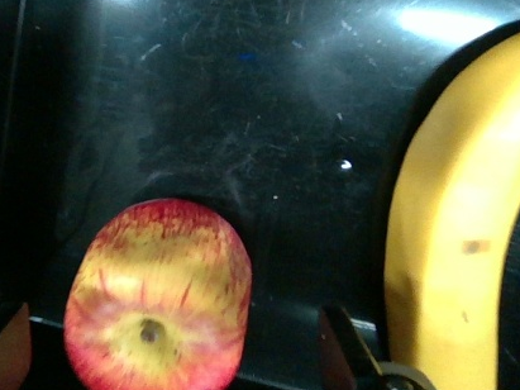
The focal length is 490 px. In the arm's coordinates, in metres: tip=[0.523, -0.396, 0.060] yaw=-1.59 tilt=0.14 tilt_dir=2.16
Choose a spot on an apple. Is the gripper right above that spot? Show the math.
Apple: at (158, 324)
Going straight down, the gripper lands at: (173, 332)
Offset right in the picture ~ -0.003 m
Offset up in the picture ~ 0.007 m
Picture right, in the arm's axes = (cos(yaw), sin(yaw)) = (cos(-1.59), sin(-1.59)) = (-0.019, -1.000)
Picture up, in the arm's axes = (-sin(yaw), cos(yaw)) = (1.000, -0.019)
Move = offset right * picture right + offset up * picture up = -0.003 * (-0.019, -1.000) + 0.007 * (1.000, -0.019) = (0.007, 0.003) m
New position = tip + move = (0.523, -0.396) + (0.007, 0.003) = (0.530, -0.393) m
Length of the move = sqrt(0.007**2 + 0.003**2) = 0.008 m
Lined up (within 0.02 m)? 0.008 < 0.02, so yes
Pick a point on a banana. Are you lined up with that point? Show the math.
Banana: at (472, 232)
Going straight down, the gripper lands at: (173, 332)
Offset right in the picture ~ 0.099 m
Offset up in the picture ~ 0.032 m
Picture right, in the arm's axes = (cos(yaw), sin(yaw)) = (cos(-1.59), sin(-1.59)) = (-0.019, -1.000)
Picture up, in the arm's axes = (-sin(yaw), cos(yaw)) = (1.000, -0.019)
Move = offset right * picture right + offset up * picture up = 0.099 * (-0.019, -1.000) + 0.032 * (1.000, -0.019) = (0.030, -0.100) m
New position = tip + move = (0.523, -0.396) + (0.030, -0.100) = (0.553, -0.496) m
Length of the move = sqrt(0.030**2 + (-0.100)**2) = 0.104 m
Lined up (within 0.02 m)? 0.104 >= 0.02, so no
